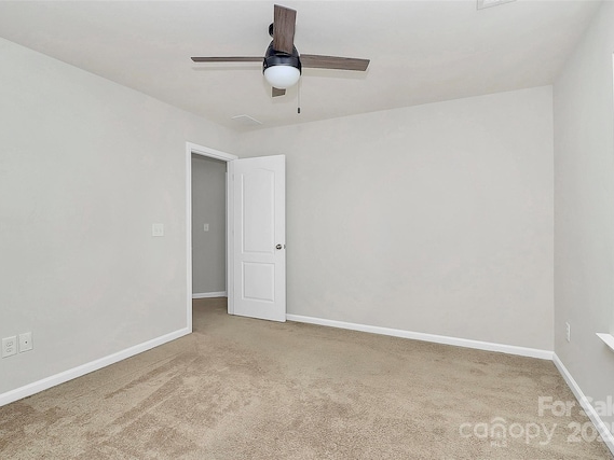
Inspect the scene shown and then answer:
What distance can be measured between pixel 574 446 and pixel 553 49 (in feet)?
8.45

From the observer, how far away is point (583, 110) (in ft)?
7.35

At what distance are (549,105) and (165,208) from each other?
3.82m

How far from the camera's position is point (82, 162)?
2745 millimetres

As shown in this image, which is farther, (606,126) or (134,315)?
(134,315)

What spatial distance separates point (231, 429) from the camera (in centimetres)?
200

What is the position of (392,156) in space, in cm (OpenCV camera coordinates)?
(94, -81, 369)

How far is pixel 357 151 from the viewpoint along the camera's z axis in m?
3.88

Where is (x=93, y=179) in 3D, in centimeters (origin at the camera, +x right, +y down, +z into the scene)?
(-182, -43, 283)

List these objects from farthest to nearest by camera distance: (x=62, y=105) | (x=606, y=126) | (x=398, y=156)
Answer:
(x=398, y=156) > (x=62, y=105) > (x=606, y=126)

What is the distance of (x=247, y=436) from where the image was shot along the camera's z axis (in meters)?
1.93

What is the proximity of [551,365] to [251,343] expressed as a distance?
2752mm

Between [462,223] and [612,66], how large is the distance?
5.84 feet

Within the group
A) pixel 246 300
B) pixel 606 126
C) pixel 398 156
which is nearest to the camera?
pixel 606 126

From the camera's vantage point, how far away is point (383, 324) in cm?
375

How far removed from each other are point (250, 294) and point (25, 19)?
10.9 feet

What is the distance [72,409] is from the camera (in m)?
2.21

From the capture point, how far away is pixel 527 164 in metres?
3.10

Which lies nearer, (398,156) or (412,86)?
(412,86)

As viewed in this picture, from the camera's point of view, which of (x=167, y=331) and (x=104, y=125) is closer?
(x=104, y=125)

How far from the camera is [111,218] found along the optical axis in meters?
2.98

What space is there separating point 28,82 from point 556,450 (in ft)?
13.5

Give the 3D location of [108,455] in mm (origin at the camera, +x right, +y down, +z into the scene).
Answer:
(-1063, 1207, 1778)
